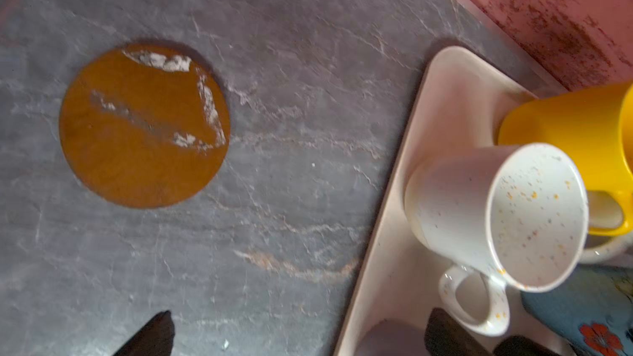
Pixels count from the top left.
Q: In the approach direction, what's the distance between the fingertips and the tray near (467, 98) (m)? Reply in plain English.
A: The tray near (467, 98) lies ahead of the gripper tips, along the gripper axis, by 0.220 m.
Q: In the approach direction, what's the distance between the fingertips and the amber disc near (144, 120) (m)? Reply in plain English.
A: The amber disc near (144, 120) lies ahead of the gripper tips, along the gripper axis, by 0.135 m.
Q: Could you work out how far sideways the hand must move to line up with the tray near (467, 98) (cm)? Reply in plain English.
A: The lateral offset of the tray near (467, 98) from the gripper fingertips is 17.2 cm right.
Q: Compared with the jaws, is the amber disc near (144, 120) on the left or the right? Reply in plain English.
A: From the hand's current position, the amber disc near (144, 120) is to the left.
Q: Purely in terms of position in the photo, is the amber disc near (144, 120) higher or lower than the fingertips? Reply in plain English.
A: The amber disc near (144, 120) is higher in the photo.
